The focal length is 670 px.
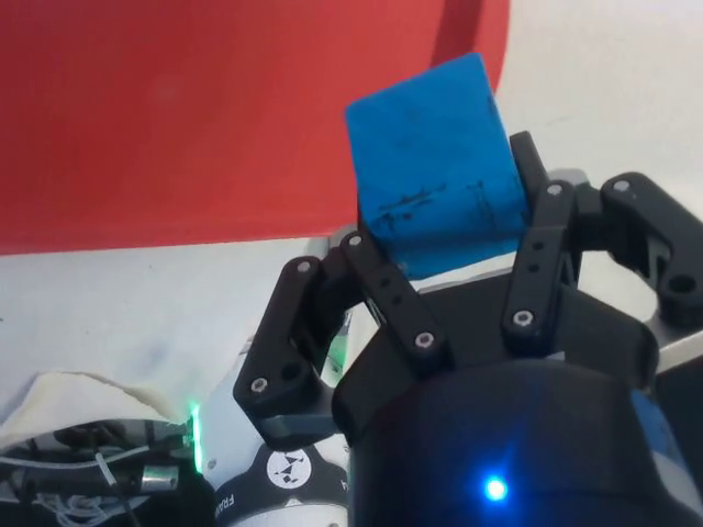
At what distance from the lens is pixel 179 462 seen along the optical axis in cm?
74.0

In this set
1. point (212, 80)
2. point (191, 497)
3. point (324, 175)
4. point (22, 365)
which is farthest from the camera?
point (191, 497)

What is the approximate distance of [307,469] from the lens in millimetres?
558

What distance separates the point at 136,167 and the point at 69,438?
39.9 cm

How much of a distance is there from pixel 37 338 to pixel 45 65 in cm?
27.8

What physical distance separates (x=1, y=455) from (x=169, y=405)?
22.4 centimetres

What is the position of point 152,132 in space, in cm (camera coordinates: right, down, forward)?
(-12.6, -8.9, 41.9)

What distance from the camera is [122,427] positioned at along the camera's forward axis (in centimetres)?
71.1

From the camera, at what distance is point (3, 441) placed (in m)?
0.664

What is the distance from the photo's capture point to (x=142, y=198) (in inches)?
18.11

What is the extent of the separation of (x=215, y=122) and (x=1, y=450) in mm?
484

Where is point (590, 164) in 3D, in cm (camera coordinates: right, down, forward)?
(18.3, -8.6, 51.9)

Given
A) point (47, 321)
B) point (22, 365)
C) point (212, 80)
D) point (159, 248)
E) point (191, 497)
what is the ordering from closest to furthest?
point (212, 80), point (159, 248), point (47, 321), point (22, 365), point (191, 497)

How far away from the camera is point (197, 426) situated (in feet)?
2.004

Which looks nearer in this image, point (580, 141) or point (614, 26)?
point (614, 26)

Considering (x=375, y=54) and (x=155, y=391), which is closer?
(x=375, y=54)

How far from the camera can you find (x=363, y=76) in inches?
16.28

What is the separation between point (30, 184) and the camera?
43.4cm

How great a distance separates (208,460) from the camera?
0.591 meters

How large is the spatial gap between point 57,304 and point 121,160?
169 millimetres

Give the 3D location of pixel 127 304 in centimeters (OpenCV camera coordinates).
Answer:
(-18.6, 2.4, 55.3)

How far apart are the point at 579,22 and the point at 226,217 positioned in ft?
0.881

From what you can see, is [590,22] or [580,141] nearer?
[590,22]
